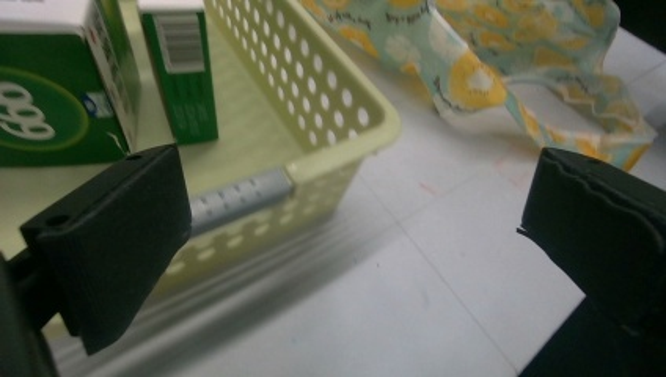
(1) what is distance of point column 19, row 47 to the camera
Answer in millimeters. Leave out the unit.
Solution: 136
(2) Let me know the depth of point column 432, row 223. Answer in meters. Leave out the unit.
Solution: 0.235
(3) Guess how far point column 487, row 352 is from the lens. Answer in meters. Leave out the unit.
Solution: 0.192
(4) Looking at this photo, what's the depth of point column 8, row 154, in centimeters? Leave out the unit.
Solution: 17.8
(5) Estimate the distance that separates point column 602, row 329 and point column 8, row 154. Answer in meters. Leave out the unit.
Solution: 0.362
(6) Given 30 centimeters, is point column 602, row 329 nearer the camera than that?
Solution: Yes.
